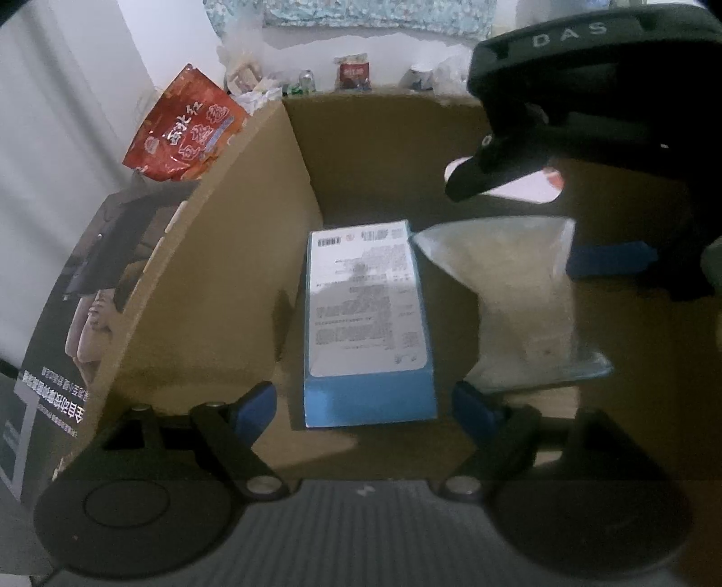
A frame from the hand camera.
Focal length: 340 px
For my depth test, please say which of pixel [244, 115] and pixel [376, 112] is the farther object. Format: JSON Answer: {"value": "pixel [244, 115]"}
checking depth order, pixel [377, 32] or pixel [152, 334] nearer the camera? Format: JSON Answer: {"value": "pixel [152, 334]"}
distance from camera to pixel [246, 216]? Give it in centimetres. Format: JSON Answer: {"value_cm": 16.4}
What is the Euclidean distance between pixel [152, 334] and pixel [376, 112]? Give it in centimetres. Format: JSON Answer: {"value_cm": 16.0}
Range to pixel [354, 240]? Give it in centimetres. Format: JSON Answer: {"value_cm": 23.1}
